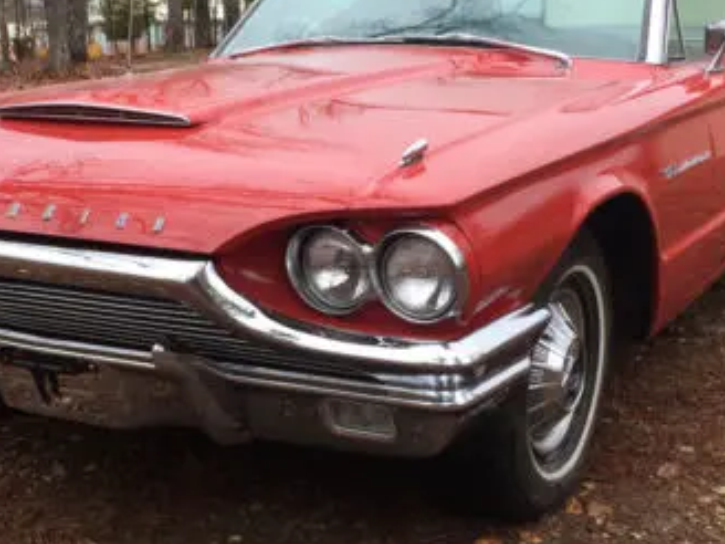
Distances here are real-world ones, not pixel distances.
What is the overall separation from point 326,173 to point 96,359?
66 centimetres

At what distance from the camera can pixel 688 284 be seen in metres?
3.77

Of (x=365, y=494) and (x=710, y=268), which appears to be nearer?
(x=365, y=494)

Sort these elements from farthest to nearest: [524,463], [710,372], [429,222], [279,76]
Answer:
[710,372] → [279,76] → [524,463] → [429,222]

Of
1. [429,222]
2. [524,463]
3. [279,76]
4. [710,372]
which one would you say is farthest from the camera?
[710,372]

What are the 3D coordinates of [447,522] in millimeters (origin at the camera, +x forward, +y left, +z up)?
(3170, -224, -662)

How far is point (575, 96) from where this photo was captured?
3.21 m

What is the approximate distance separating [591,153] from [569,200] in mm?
192

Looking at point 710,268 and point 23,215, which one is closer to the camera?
point 23,215

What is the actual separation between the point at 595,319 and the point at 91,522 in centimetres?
147

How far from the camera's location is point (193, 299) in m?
2.38

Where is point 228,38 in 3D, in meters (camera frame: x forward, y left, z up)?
(4.64, 0.52, 0.90)

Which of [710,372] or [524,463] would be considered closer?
[524,463]

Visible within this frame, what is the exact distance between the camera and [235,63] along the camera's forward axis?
4.12 metres

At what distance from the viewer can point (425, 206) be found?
2.31m

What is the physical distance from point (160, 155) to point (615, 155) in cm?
120

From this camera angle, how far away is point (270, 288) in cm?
244

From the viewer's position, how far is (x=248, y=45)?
4475 millimetres

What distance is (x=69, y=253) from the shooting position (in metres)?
2.49

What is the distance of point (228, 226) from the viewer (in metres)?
2.39

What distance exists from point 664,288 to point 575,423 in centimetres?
50

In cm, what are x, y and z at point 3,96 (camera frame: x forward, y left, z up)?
(345, 104, 51)

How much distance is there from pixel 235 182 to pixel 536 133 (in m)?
0.74
